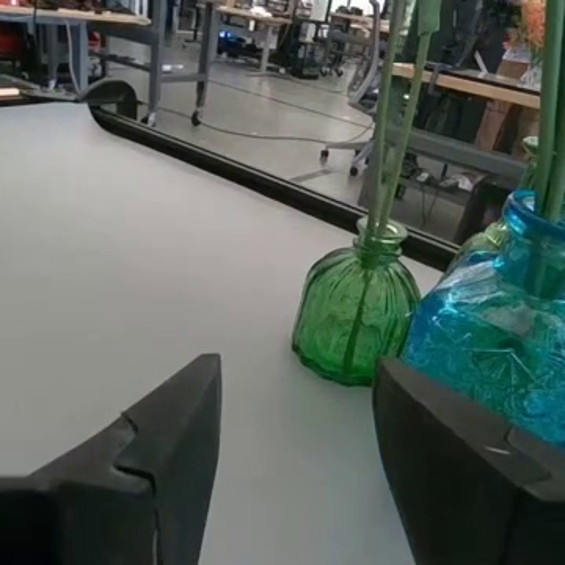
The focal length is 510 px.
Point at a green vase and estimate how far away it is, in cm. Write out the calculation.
Pixel: (361, 291)
Opposite edges: (332, 379), (379, 237)
Apparent size = √((379 − 332)² + (379 − 237)²) = 150 px
Physical size ≈ 7.8 cm
Depth = focal length × physical size ÷ apparent size = 510 × 7.8 ÷ 150 = 26.5 cm
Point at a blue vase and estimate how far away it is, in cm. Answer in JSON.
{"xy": [518, 335], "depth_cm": 16.5}
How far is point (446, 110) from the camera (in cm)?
287.9
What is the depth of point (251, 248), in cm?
39.5
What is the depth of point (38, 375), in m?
0.238
